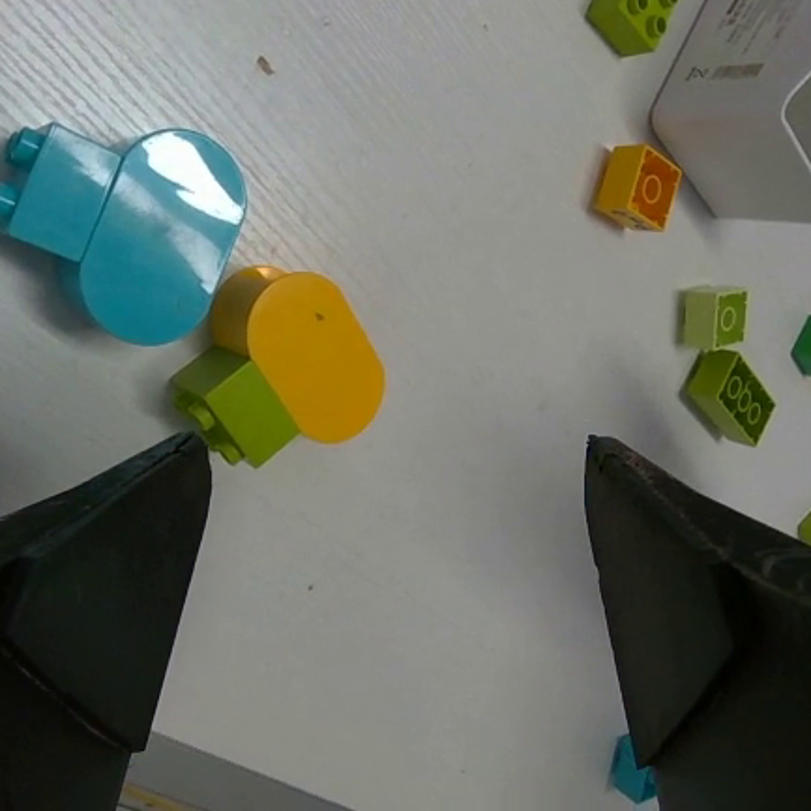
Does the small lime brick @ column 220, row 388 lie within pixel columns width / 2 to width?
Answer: no
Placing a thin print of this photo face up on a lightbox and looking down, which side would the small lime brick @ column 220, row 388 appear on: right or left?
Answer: left
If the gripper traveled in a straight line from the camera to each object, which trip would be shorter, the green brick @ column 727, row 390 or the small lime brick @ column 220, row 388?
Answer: the small lime brick
